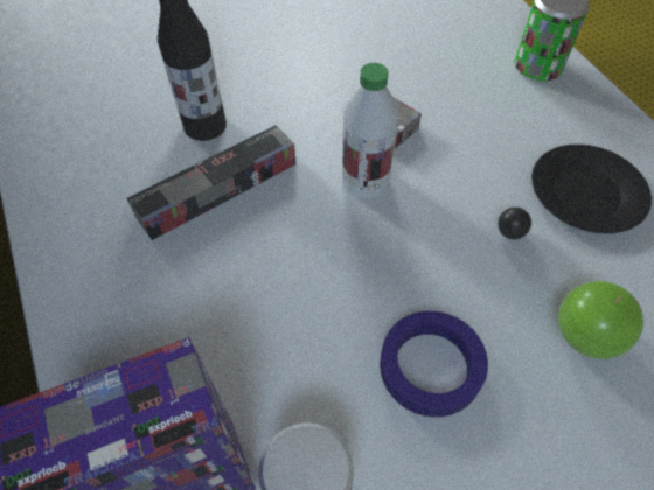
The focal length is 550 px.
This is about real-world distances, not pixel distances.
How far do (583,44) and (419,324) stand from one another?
174.1cm

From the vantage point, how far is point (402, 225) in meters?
0.689

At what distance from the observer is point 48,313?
2.040 feet

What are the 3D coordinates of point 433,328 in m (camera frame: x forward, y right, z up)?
(0.589, 0.115, -0.090)

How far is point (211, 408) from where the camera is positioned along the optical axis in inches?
13.71

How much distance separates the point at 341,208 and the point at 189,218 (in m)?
0.189

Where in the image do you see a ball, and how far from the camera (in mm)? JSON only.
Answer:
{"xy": [514, 223], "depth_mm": 647}

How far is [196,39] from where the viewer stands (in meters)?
0.662

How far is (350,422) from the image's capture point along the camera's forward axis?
0.547 meters

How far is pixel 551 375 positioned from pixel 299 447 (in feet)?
0.983

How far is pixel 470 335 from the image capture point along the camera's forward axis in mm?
575

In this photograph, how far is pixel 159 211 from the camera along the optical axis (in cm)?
65.4

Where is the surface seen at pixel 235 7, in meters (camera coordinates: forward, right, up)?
(0.953, -0.152, 0.393)

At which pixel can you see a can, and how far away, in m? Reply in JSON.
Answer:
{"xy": [307, 478], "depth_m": 0.413}

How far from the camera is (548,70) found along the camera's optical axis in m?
0.823

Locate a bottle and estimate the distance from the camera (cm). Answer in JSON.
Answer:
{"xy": [186, 53], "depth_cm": 66.3}

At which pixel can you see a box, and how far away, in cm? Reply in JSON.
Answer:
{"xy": [98, 460], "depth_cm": 33.1}
